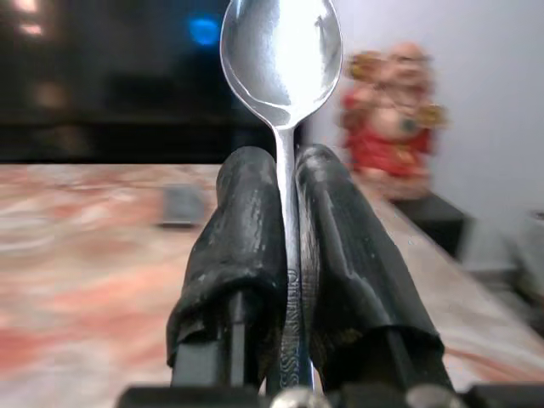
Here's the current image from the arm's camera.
How much further from the lens than the spoon at pixel x=283, y=52 is the spot at x=117, y=372 (meters)? Tell me briefly.
Roughly 0.156 meters farther from the camera.
How much further from the lens than the spot at x=176, y=321 is the spot at x=390, y=114 (meters)? Tell me briefly.
Roughly 0.936 meters farther from the camera.
How much further from the lens than the spot at x=280, y=86 is the spot at x=76, y=334 (meters)? Tell me briefly.
Roughly 0.190 meters farther from the camera.
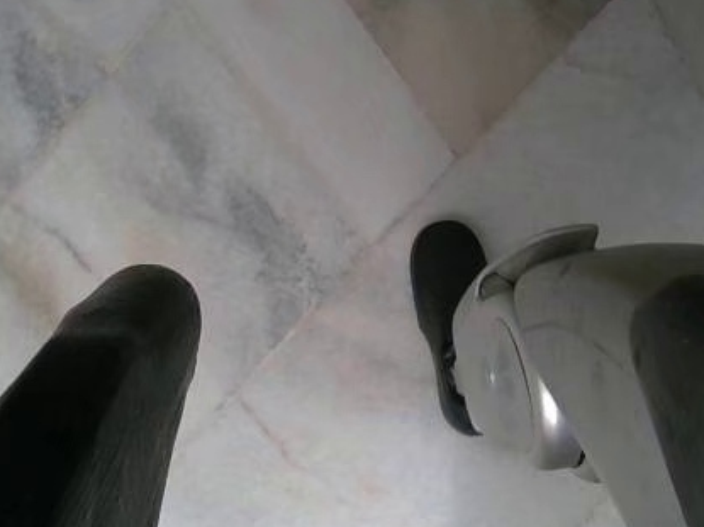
How much further from the lens than the spot at x=611, y=256 is the spot at x=453, y=190 (meters)? Tell me briefly.
Roughly 0.405 meters farther from the camera.
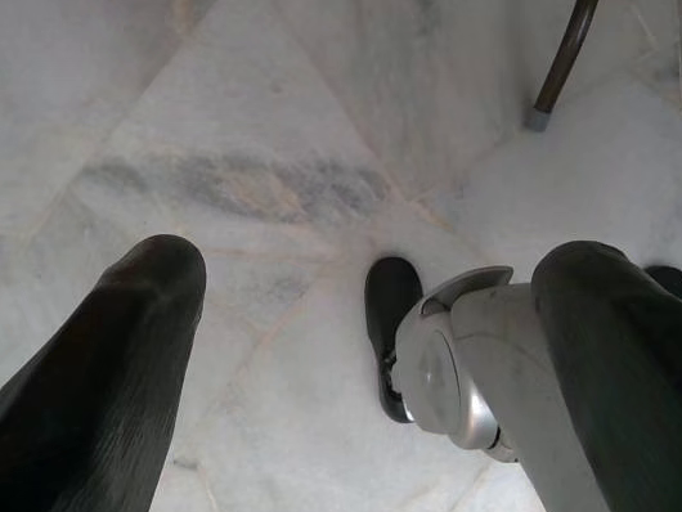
How much further from the lens than the spot at x=476, y=416 is the spot at x=359, y=27 (meters)? Tell me briefly.
Roughly 0.361 meters farther from the camera.
